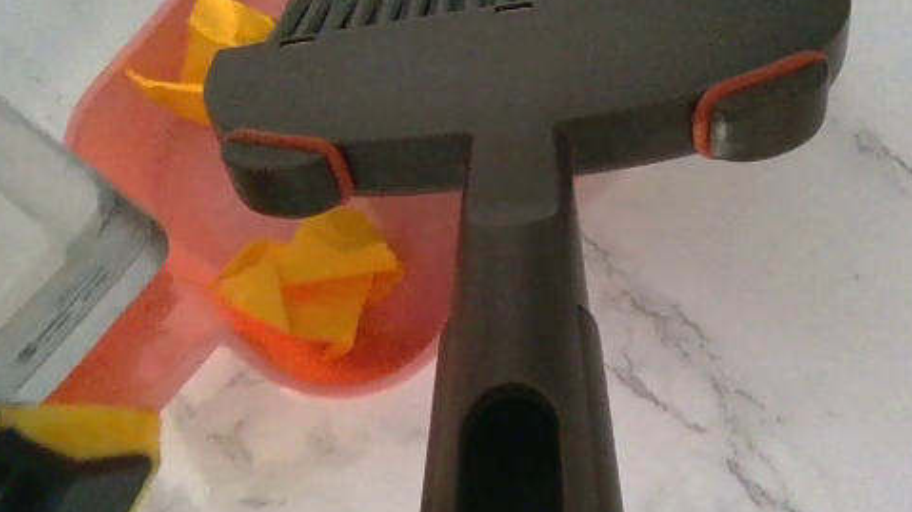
Which one is deeper in the image, the dark brush or the dustpan?

The dustpan

Hey, how wide's the paper scraps in centimetres?

3.7 cm

